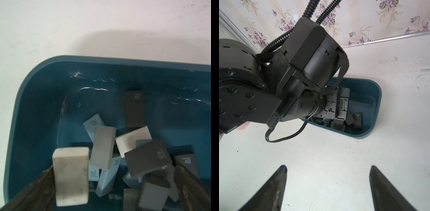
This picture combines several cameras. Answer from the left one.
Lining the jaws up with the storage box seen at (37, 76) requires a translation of 8.0 centimetres left and 5.7 centimetres up.
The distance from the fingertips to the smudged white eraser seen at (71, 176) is 3.4 centimetres.
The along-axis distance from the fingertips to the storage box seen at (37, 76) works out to 5.6 centimetres.
